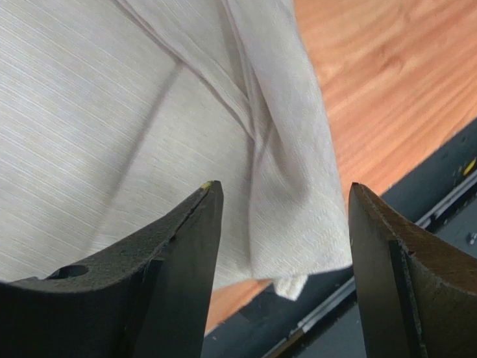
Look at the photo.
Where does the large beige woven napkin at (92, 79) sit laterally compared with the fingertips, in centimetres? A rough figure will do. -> Left by 8 centimetres.
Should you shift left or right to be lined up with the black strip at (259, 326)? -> Left.
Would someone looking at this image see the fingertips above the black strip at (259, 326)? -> Yes.
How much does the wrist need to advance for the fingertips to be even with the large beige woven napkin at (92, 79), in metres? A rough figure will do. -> 0.06 metres.
